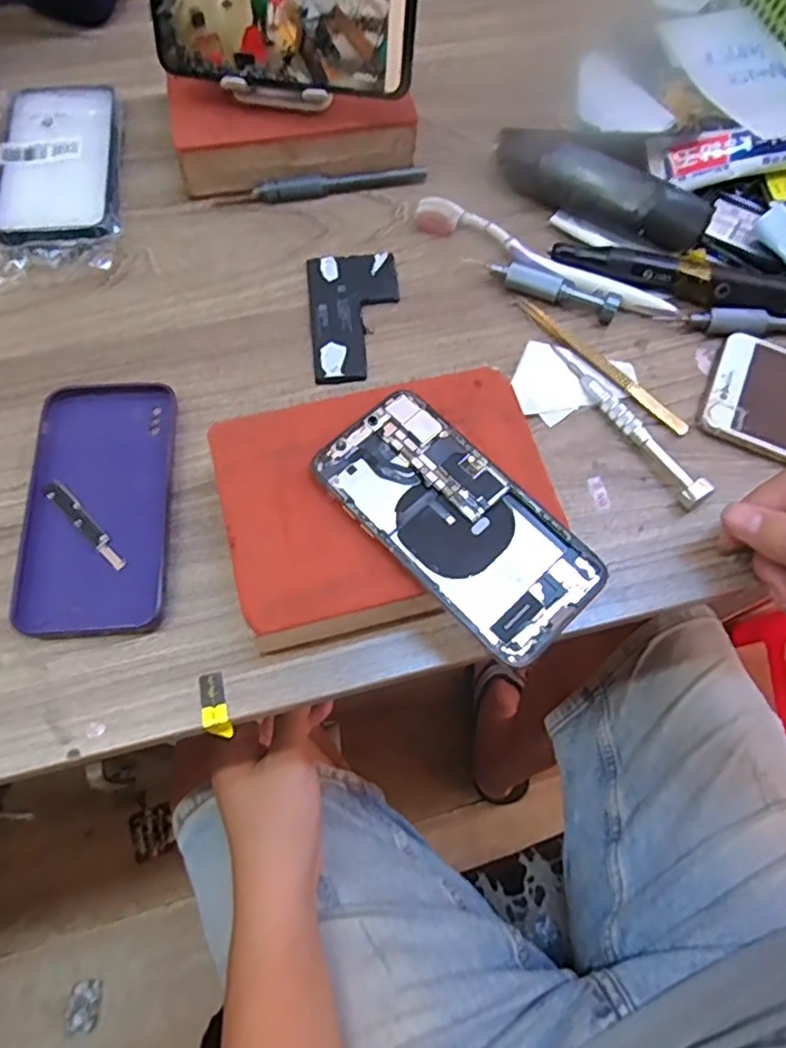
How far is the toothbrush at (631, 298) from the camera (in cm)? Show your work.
Edge pixels: (416, 207), (678, 309)
Real span across the view ≈ 18.2 cm
Span in the image = √((678 - 416)² + (309 - 207)²) = 281 px
Focal length ≈ 650 px
Distance = focal length × real span / span in the image = 650 × 18.2 / 281 = 42.1 cm
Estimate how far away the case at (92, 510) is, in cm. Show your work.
Edge pixels: (102, 385), (85, 637)
Real span across the view ≈ 13.6 cm
Span in the image = √((102 - 85)² + (637 - 385)²) = 253 px
Distance = focal length × real span / span in the image = 650 × 13.6 / 253 = 34.9 cm
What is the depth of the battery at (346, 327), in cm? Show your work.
Edge pixels: (352, 255), (352, 382)
Real span across the view ≈ 8.0 cm
Span in the image = 382 - 255 = 127 px
Distance = focal length × real span / span in the image = 650 × 8.0 / 127 = 40.9 cm
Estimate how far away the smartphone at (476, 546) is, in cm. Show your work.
Edge pixels: (357, 421), (567, 627)
Real span across the view ≈ 14.1 cm
Span in the image = √((567 - 357)² + (627 - 421)²) = 294 px
Distance = focal length × real span / span in the image = 650 × 14.1 / 294 = 31.2 cm
